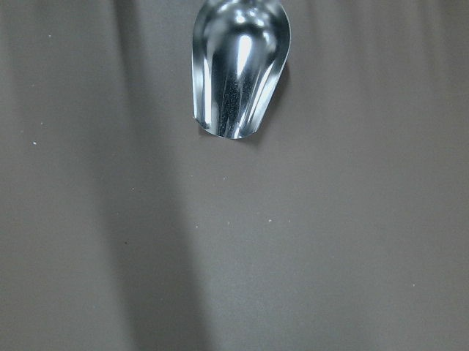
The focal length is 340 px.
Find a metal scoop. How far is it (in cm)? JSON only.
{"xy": [242, 36], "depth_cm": 34.1}
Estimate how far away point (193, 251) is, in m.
0.377
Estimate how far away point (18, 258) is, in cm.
37.7
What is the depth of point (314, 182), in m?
0.373
